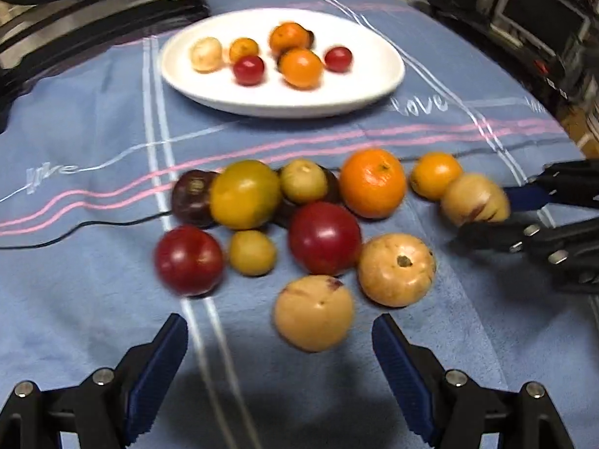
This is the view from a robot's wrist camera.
1. If this photo were printed on thin paper and viewed through the back against a light, would the red cherry-like fruit at pixel (187, 257) appear to the left or right of the large tan fruit at pixel (315, 308)?
right
2. On a centred gripper, which side is a bumper pad against the red cherry-like fruit at pixel (187, 257) least needed, left or right?
right
3. Plotting raw top-origin pixel (x, y) centers on a standard y-up chart, which point sits nearer the chart's top, the red cherry-like fruit at pixel (187, 257) or the orange fruit at pixel (372, 182)?
the red cherry-like fruit
